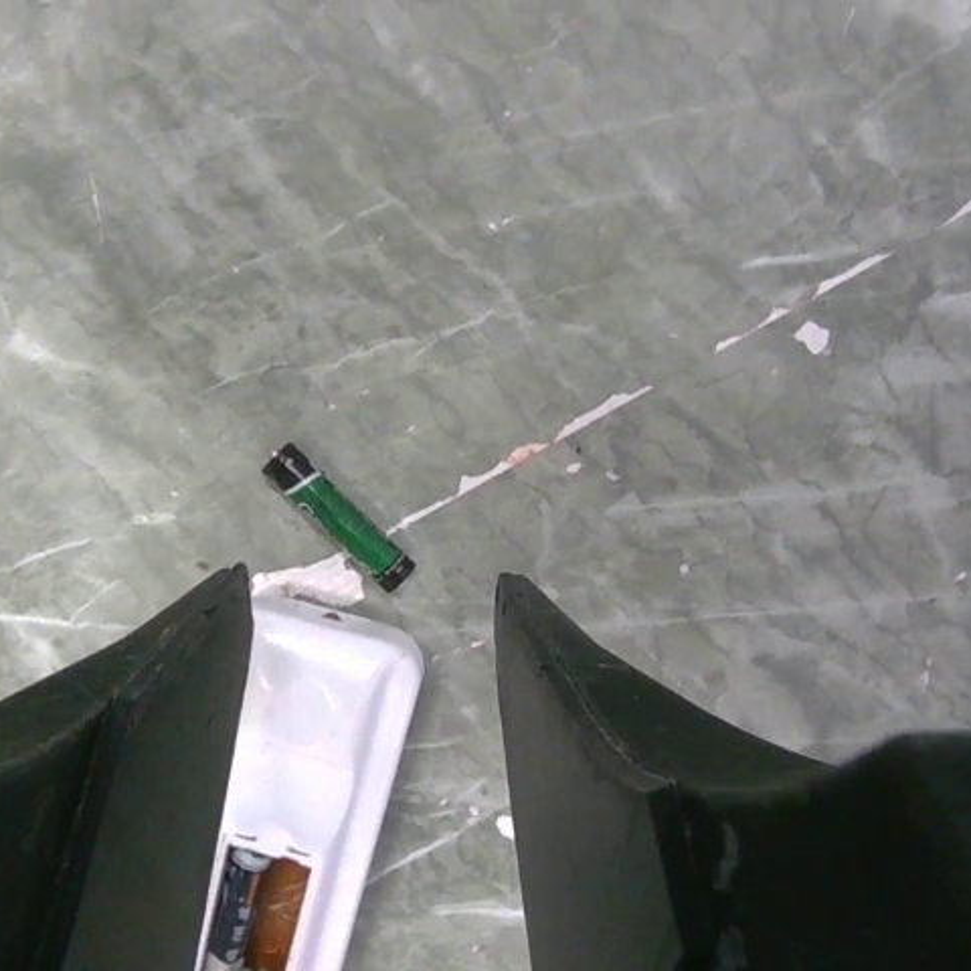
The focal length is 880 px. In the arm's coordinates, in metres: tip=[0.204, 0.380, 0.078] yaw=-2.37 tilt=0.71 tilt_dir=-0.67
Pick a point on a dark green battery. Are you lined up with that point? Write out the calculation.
Dark green battery: pixel (306, 486)
Spot straight below the gripper: (411, 512)
Error right in the image ≈ -0.024 m
Error up in the image ≈ 0.007 m
Image right, in the arm's axes = (cos(yaw), sin(yaw)) = (cos(-2.37), sin(-2.37)) = (-0.717, -0.697)
Image up, in the arm's axes = (-sin(yaw), cos(yaw)) = (0.697, -0.717)
Move = error right × image right + error up × image up = -0.024 × (-0.717, -0.697) + 0.007 × (0.697, -0.717) = (0.022, 0.012) m
Goal = tip + move = (0.204, 0.380) + (0.022, 0.012) = (0.226, 0.392) m
Distance to move = √(0.022² + 0.012²) = 0.025 m
Lined up (within 0.02 m)? 0.025 ≥ 0.02, so no
